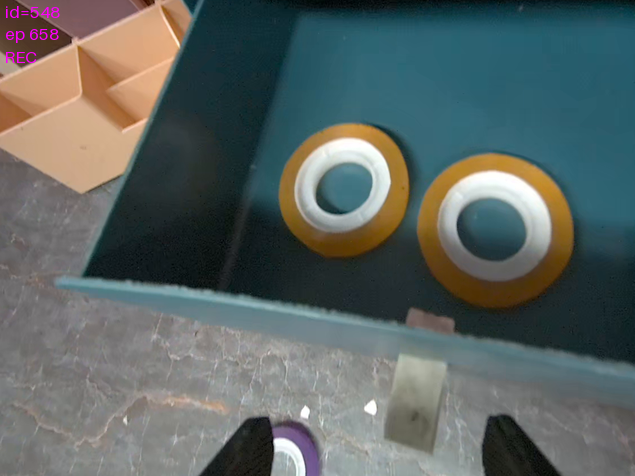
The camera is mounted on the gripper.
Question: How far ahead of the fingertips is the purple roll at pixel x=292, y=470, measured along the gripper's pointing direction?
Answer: 0.102 m

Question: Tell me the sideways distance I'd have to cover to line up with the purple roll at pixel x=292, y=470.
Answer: left 0.057 m

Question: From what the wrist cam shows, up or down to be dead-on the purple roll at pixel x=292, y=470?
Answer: down

